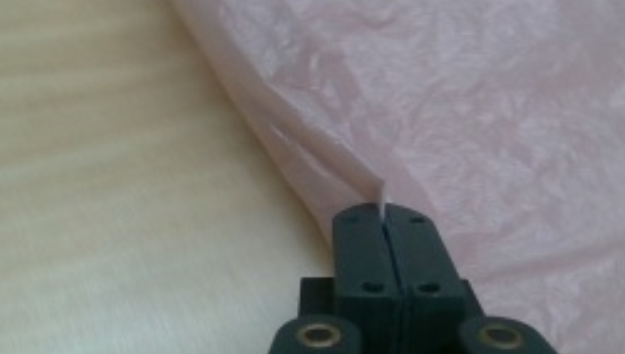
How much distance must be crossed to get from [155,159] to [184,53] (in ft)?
0.126

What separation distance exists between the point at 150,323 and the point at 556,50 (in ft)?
0.544

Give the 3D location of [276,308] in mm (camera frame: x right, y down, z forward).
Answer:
(-9, 34, 138)

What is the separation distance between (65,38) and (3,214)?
0.193 ft

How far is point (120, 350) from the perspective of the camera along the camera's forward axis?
0.130 m

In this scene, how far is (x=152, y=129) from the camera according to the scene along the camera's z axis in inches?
6.24

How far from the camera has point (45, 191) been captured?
147mm

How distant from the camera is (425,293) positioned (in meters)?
0.081

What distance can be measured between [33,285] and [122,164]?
0.040 metres

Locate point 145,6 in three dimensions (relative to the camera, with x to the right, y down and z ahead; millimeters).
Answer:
(-54, -54, 179)

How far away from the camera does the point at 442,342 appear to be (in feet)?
0.263

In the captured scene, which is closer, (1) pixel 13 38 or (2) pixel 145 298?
(2) pixel 145 298

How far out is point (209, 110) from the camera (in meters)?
0.164

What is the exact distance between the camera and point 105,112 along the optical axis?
160 millimetres

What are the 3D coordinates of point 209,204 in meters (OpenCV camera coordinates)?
(-0.028, 0.008, 0.150)

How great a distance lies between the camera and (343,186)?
131 millimetres

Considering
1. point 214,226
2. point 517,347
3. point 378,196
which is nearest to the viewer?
point 517,347

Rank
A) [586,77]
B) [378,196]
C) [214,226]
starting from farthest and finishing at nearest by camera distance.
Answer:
1. [586,77]
2. [214,226]
3. [378,196]

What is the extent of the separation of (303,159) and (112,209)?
0.055 metres

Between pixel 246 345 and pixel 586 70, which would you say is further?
pixel 586 70

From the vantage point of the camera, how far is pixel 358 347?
0.069 m

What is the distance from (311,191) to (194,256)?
0.036 m
